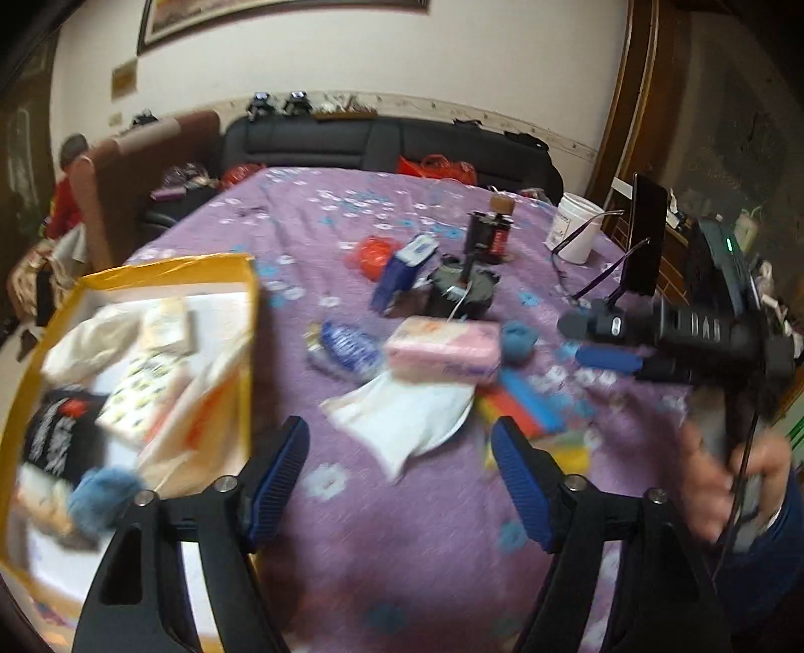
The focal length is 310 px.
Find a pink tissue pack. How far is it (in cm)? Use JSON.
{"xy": [443, 345], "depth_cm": 20.1}
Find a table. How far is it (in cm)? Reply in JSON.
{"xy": [402, 578], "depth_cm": 13.7}
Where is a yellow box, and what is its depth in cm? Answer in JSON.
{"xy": [176, 266], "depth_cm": 25.6}
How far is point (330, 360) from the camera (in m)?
0.229
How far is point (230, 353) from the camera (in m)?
0.172
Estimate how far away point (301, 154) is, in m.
1.293
